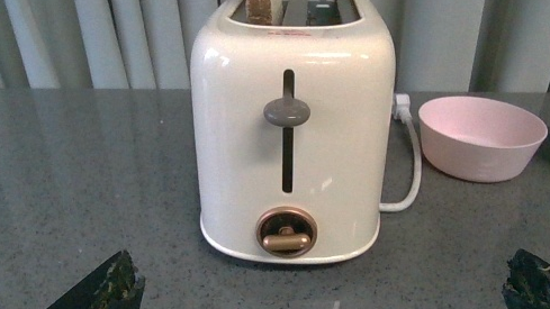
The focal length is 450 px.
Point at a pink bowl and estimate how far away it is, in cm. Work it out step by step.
Pixel: (470, 155)
Edges: (422, 139), (544, 139)
Span in pixels = 544 − 422 = 122 px
Real span ≈ 10.5 cm
Distance from the camera = focal length × real span / span in pixels = 450 × 10.5 / 122 = 38.7 cm
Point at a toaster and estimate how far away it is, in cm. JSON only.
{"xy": [292, 94], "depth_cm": 24.2}
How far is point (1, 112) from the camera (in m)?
0.55
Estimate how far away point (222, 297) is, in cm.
29.1
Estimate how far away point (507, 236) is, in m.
0.34
